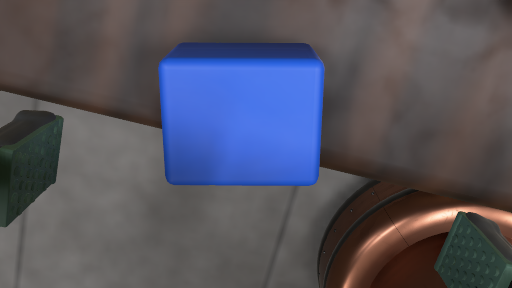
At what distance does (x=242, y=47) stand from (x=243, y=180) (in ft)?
0.177

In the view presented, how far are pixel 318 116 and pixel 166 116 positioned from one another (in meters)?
0.056

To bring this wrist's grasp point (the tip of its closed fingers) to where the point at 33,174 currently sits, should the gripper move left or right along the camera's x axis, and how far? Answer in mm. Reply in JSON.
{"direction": "left", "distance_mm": 68}

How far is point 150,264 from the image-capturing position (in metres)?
1.182

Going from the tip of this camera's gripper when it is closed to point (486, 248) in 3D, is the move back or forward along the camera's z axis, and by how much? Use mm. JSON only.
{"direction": "back", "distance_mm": 19}

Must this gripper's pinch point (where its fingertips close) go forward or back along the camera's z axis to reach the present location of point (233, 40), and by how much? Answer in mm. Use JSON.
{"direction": "forward", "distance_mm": 43}

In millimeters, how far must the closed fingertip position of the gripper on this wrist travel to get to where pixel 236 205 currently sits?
968

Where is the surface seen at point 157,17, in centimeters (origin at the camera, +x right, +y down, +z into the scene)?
(-4.2, -5.4, 20.9)

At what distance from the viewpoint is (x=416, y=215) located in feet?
3.033

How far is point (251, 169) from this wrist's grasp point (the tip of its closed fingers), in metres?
0.017

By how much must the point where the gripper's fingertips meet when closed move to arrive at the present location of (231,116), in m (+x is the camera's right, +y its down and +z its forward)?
(-0.010, -0.028, 0.007)

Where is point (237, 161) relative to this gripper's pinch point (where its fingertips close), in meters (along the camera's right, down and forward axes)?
(-0.008, -0.011, 0.013)

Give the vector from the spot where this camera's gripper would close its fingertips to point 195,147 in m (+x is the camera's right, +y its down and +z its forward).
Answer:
(-0.024, -0.017, 0.011)

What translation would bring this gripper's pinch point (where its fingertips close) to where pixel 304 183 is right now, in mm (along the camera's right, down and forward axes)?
(18, -3, 17)

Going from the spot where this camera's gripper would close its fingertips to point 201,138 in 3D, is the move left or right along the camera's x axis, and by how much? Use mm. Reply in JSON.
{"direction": "left", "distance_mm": 21}

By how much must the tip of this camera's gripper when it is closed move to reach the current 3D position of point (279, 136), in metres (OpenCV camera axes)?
(0.008, -0.021, 0.010)

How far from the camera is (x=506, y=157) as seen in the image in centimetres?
23.0

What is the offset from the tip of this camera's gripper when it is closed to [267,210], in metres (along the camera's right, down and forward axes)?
(0.026, 0.137, 0.963)

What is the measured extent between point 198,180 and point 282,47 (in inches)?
2.49

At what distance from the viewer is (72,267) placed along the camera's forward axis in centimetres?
118.5
